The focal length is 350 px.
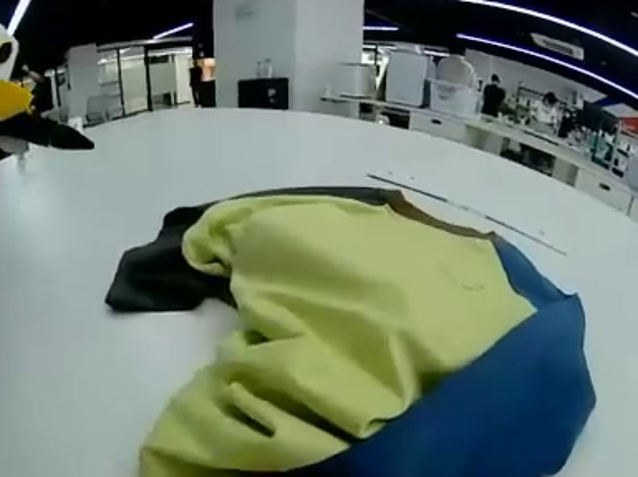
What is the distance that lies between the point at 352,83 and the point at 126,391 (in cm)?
273.3

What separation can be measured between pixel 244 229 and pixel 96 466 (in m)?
0.150

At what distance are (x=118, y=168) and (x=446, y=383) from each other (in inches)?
24.09

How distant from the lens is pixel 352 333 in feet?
0.441

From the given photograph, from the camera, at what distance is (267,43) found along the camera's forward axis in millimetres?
2602

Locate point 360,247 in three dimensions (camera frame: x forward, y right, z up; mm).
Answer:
(198, 23, -5)

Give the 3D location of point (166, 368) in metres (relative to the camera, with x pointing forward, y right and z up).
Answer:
(0.162, -0.080, -0.067)

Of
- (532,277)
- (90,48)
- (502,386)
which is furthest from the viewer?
(90,48)

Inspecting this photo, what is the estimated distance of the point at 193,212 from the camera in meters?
0.302

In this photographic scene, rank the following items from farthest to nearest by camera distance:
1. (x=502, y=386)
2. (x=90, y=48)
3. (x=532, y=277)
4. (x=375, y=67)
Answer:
1. (x=90, y=48)
2. (x=375, y=67)
3. (x=532, y=277)
4. (x=502, y=386)

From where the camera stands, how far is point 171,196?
392mm

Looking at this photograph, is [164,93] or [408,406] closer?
[408,406]

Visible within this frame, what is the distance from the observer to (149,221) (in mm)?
330

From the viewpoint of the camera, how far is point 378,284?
0.541 ft

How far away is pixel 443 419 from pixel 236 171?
1.415ft

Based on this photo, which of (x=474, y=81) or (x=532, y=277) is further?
(x=474, y=81)

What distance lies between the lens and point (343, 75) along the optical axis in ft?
8.399

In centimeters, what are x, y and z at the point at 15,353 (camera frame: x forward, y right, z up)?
(15.5, -19.8, -6.3)

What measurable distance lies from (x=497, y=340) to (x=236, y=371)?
0.428 feet

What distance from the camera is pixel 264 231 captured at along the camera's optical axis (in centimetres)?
19.6

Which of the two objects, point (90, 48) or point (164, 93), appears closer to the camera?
point (90, 48)

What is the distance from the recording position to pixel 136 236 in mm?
300

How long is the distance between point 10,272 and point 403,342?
352mm
